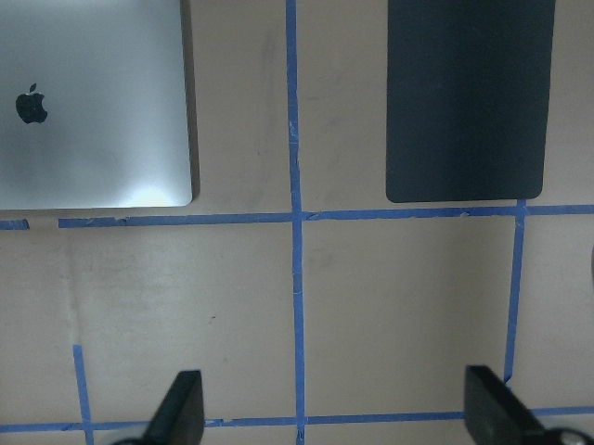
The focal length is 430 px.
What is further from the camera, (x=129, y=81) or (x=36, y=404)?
(x=36, y=404)

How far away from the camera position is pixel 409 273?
0.461 m

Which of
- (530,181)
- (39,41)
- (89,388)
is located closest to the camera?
(39,41)

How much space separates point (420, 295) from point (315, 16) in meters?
0.304

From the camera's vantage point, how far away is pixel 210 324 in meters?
0.467

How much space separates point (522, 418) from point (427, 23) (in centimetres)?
39.1

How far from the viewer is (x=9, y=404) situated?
18.81 inches

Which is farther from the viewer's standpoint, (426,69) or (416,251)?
(416,251)

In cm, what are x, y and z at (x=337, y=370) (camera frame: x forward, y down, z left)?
(48.1, 16.4, -4.4)

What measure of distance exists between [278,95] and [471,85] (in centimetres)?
18.9

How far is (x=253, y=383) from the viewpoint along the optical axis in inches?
18.98

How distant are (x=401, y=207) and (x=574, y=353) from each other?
0.865 feet

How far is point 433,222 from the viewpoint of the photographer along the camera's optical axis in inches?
17.76

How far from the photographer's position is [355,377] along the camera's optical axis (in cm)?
48.4

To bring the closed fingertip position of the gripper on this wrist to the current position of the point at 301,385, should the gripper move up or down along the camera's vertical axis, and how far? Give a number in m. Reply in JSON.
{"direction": "down", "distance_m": 0.124}

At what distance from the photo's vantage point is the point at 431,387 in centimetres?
48.8

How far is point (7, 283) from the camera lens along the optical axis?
0.452m

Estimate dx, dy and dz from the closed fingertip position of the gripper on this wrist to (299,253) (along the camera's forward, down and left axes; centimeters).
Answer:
(29.4, -2.7, 1.1)

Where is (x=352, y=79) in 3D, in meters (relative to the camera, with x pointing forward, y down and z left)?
(0.422, -0.142, -0.053)

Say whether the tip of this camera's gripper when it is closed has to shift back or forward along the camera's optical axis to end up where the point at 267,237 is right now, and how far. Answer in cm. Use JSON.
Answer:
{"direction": "forward", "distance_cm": 29.0}

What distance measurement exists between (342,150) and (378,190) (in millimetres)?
55

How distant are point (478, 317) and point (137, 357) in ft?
1.234

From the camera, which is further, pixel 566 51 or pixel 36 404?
pixel 36 404

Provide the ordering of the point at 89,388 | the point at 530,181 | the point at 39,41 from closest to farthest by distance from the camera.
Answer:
the point at 39,41 → the point at 530,181 → the point at 89,388

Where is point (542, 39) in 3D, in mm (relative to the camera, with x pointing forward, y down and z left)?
(416, -179, -237)

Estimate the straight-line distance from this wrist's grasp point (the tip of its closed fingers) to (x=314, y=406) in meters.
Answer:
0.362

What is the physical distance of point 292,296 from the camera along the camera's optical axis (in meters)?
0.463
